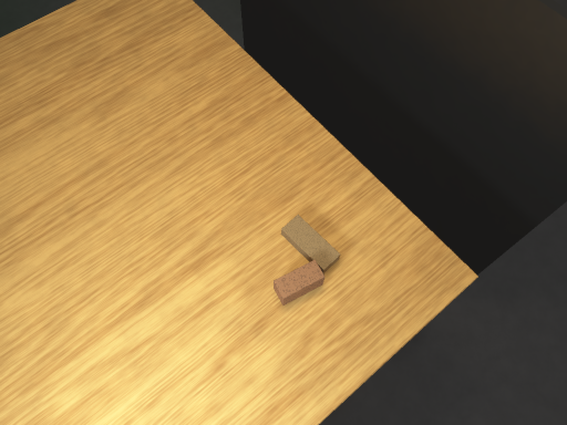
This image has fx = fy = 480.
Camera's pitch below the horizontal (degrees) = 64
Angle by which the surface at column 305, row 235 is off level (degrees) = 0
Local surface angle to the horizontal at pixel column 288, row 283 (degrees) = 0
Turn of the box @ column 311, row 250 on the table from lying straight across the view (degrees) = 46
